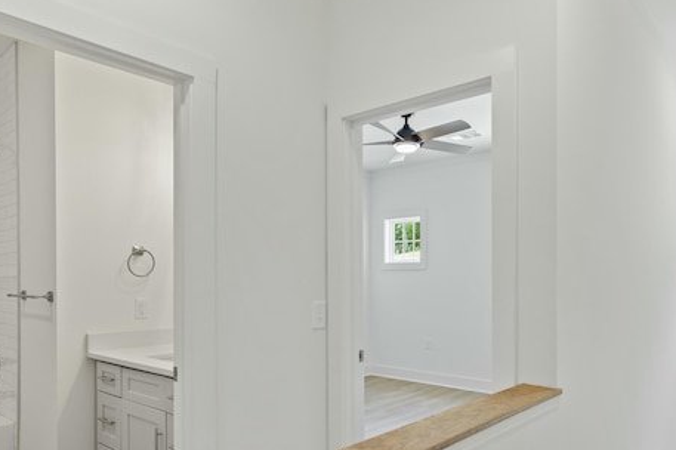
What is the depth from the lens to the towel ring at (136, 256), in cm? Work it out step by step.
Opposite edges: (140, 245), (140, 278)
True size parallel to the image plane ≈ 21.0 cm
Size in the image = 278 − 245 = 33 px
Focal length ≈ 510 px
Depth = focal length × true size / size in the image = 510 × 21.0 / 33 = 324.5 cm
